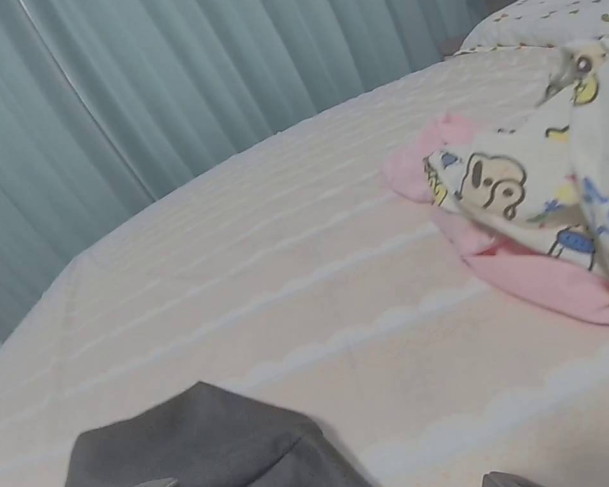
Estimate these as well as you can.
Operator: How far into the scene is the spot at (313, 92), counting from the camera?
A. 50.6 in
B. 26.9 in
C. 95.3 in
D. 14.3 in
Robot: A
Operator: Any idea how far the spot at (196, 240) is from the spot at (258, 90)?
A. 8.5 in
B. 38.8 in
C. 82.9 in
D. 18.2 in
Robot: B
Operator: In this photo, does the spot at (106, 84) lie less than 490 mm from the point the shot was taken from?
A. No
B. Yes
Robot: A
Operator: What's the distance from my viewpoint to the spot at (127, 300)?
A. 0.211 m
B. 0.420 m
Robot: B
